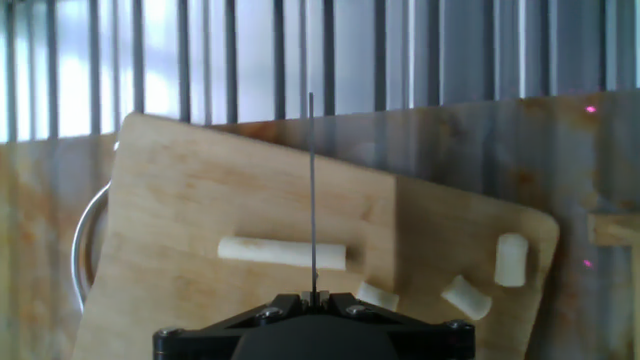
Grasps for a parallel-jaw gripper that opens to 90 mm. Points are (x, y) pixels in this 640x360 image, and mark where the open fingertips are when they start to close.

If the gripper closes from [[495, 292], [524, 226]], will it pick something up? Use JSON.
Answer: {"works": true}

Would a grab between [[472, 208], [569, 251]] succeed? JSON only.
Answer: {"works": false, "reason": "slips"}

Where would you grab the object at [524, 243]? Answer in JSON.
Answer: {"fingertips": [[479, 255], [540, 261]]}

